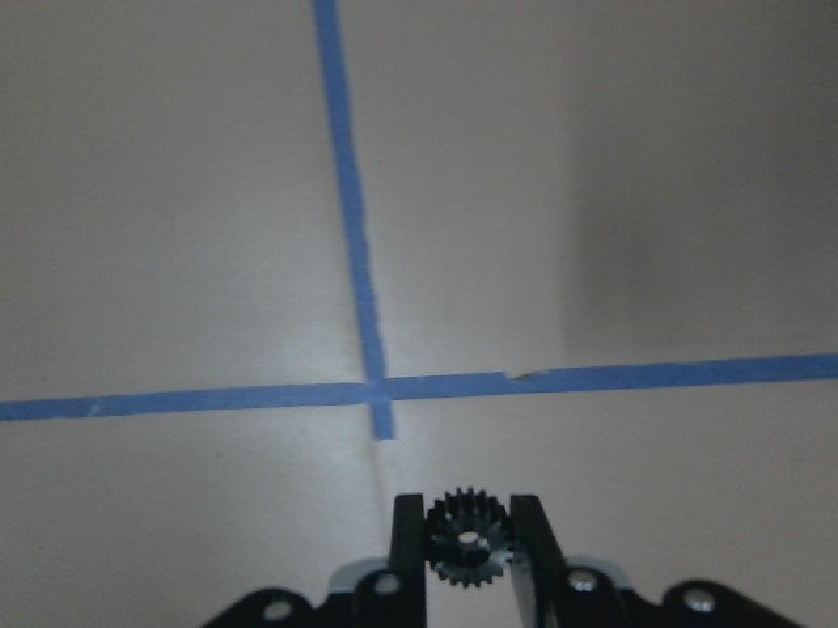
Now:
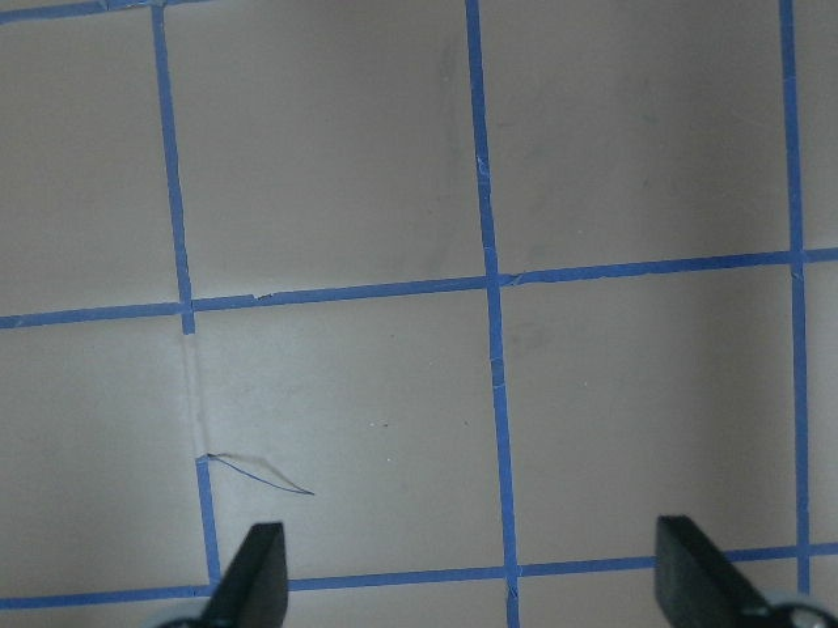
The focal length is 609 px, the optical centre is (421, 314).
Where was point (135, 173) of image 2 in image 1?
[273, 136]
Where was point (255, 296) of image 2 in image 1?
[510, 374]
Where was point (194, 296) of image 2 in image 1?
[392, 371]
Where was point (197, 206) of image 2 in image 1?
[393, 197]
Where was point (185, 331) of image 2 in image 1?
[377, 434]
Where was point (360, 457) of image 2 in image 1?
out of view
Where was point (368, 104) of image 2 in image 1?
out of view
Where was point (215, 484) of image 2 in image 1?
out of view
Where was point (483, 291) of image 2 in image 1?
out of view
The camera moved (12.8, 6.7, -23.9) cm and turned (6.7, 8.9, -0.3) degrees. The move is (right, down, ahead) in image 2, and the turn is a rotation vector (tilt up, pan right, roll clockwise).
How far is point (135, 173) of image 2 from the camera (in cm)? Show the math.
Same point in image 1: (273, 136)
Lens distortion: small
With the camera's turn undone = (273, 136) rotated by (-6.7, -8.9, 0.3) degrees = (174, 203)
Parallax in x = 174 − 135 = 39 px
Pixels from centre = 174 − 421 = -247 px
Depth = (focal length × move right − pixels from centre × move ahead) / parallax = (609 × 12.8 − (-247) × (-23.9)) / 39 = (7795.2 − 5903.3) / 39 = 1891.9 / 39 = 48.5 cm
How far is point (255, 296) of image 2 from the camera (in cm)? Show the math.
Same point in image 1: (510, 374)
Lens distortion: small
With the camera's turn undone = (510, 374) rotated by (-6.7, -8.9, 0.3) degrees = (415, 446)
Parallax in x = 415 − 255 = 160 px
Pixels from centre = 415 − 421 = -6 px
Depth = (focal length × move right − pixels from centre × move ahead) / parallax = (609 × 12.8 − (-6) × (-23.9)) / 160 = (7795.2 − 143.4) / 160 = 7651.8 / 160 = 47.8 cm
